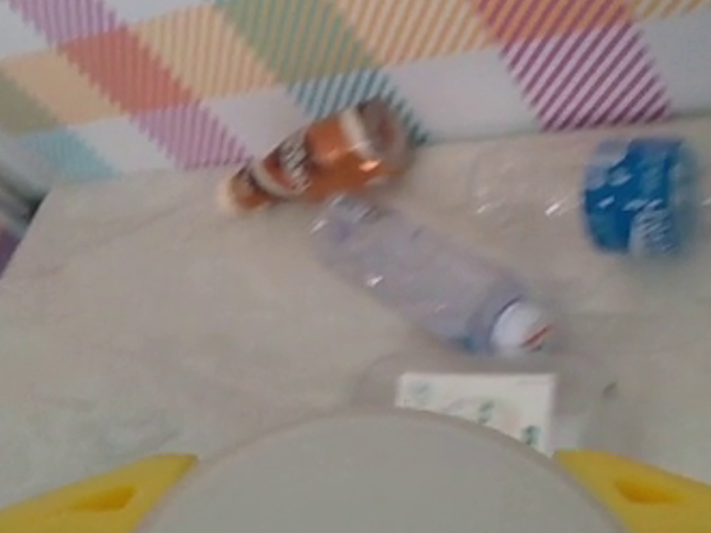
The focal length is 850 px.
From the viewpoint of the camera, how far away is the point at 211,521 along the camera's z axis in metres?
0.075

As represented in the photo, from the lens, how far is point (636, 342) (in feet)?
1.497

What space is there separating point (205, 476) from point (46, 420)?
0.655 meters

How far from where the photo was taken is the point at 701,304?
448 millimetres

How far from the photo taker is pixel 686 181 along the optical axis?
433mm

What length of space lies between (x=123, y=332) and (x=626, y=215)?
424 mm

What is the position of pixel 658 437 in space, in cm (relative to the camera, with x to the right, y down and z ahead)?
(15.0, 8.3, 42.6)

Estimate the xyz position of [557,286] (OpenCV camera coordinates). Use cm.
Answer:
(11.9, 1.1, 50.0)

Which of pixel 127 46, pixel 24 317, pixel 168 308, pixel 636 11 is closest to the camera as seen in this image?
pixel 636 11

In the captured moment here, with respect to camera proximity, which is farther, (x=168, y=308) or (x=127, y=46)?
(x=168, y=308)

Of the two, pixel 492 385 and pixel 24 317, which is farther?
pixel 24 317

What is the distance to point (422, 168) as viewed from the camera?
0.610 metres

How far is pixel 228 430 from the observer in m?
0.578

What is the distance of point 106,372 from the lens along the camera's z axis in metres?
0.675

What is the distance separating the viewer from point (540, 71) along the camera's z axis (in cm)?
52.7

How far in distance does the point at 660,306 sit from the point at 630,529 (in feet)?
1.352

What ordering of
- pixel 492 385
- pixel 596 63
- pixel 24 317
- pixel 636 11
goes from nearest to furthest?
1. pixel 492 385
2. pixel 636 11
3. pixel 596 63
4. pixel 24 317

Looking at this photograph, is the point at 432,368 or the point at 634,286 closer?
the point at 634,286

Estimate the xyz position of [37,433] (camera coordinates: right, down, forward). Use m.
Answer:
(-0.250, 0.130, 0.681)

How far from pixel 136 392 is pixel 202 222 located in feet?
0.496

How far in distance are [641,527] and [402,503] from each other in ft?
0.066

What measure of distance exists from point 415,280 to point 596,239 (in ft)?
0.351

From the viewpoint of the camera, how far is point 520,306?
0.459 metres
